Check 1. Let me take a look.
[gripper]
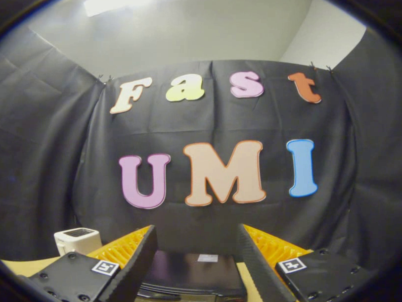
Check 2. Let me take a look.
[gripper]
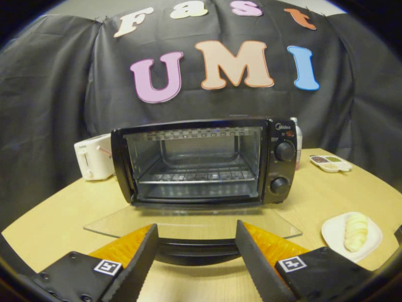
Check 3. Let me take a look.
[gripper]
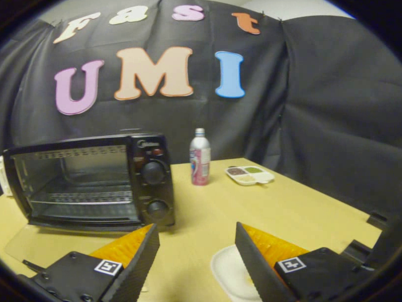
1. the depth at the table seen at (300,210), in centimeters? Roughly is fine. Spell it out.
thirty-two centimetres
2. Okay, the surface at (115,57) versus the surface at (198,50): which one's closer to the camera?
the surface at (115,57)
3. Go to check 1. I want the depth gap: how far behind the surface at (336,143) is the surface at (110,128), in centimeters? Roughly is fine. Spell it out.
twenty-five centimetres
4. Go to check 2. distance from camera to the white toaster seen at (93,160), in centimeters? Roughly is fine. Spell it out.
forty-seven centimetres
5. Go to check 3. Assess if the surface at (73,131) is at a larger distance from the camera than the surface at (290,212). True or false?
true
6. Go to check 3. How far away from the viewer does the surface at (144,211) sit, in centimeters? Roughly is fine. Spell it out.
twenty-four centimetres
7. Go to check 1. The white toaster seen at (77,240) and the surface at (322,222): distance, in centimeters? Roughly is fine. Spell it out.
one hundred eight centimetres
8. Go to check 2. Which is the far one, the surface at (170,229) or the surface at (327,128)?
the surface at (327,128)
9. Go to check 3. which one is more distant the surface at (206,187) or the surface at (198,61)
the surface at (198,61)
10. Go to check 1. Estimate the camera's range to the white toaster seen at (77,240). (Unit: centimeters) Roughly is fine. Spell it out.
thirty-five centimetres
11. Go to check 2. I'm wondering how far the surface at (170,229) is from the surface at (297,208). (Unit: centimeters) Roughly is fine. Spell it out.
twenty-eight centimetres
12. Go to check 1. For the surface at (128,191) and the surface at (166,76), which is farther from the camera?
the surface at (166,76)
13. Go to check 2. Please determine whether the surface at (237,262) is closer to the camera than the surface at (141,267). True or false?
false
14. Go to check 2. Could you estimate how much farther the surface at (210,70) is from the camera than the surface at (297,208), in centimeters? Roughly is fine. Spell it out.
thirty-nine centimetres
